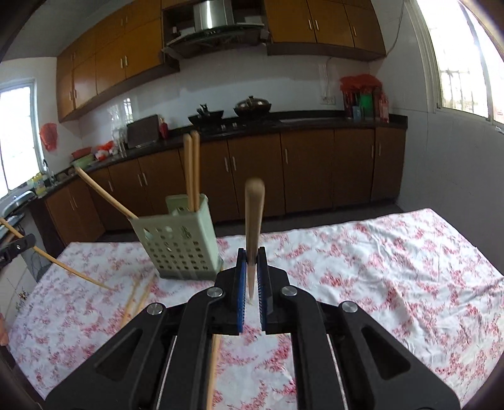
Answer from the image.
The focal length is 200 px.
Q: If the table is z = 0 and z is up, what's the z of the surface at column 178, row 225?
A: 12.3 cm
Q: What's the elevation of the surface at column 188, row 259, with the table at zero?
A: 5.2 cm
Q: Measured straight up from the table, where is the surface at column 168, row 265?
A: 3.6 cm
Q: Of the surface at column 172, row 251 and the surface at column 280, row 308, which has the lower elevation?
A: The surface at column 172, row 251
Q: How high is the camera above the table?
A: 25.7 cm
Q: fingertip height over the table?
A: 16.7 cm
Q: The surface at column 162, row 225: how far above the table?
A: 12.4 cm
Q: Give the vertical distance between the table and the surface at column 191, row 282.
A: 0.0 cm
